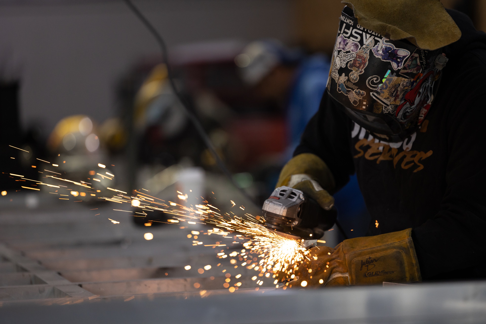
* **object width the welding helmet:** 25 cm
* **width of the angle grinder:** 10 cm
* **the angle grinder at 297,215 / the worker's left glove at 360,262 distance:** 19 cm
